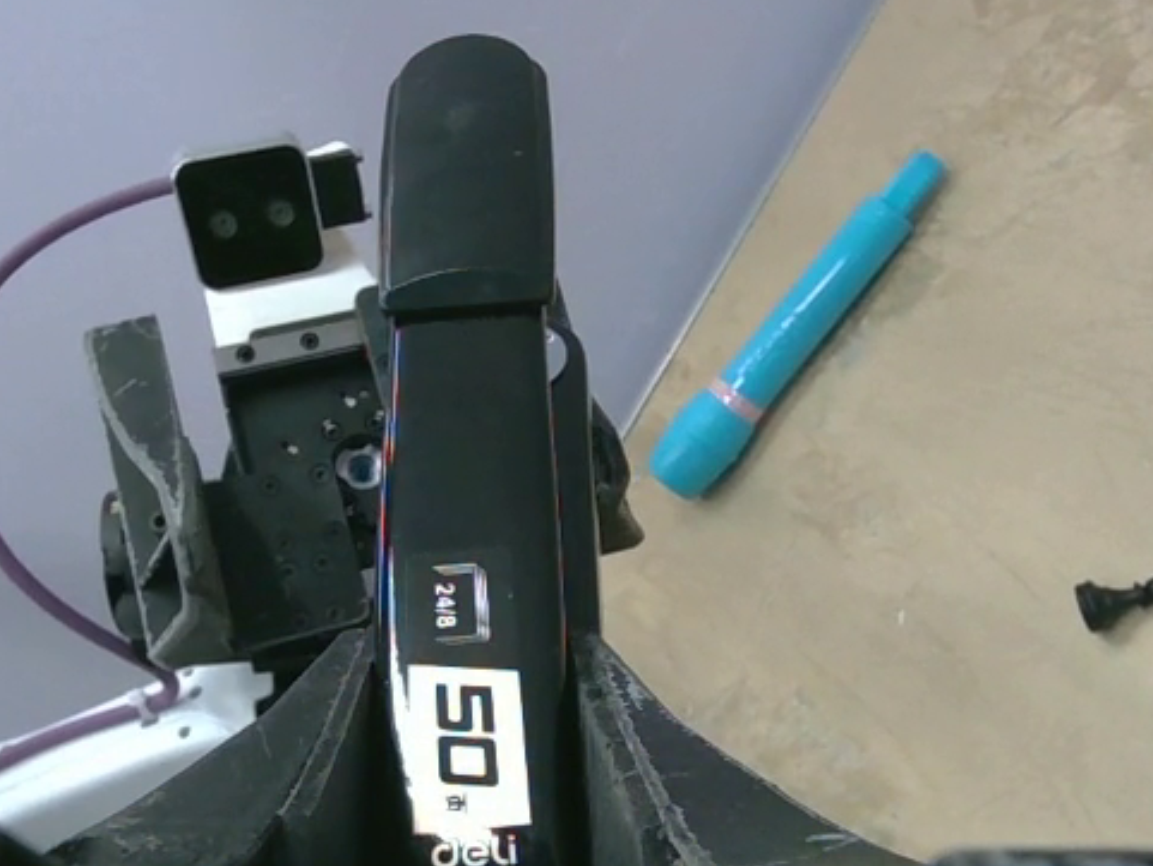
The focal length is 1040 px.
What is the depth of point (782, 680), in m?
0.543
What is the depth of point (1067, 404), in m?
0.467
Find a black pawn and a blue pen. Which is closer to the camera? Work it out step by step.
Black pawn: pixel (1106, 603), depth ≈ 40.5 cm
Blue pen: pixel (703, 442), depth ≈ 61.7 cm
Comparison: 40.5 < 61.7
Closer: black pawn
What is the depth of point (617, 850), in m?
0.095
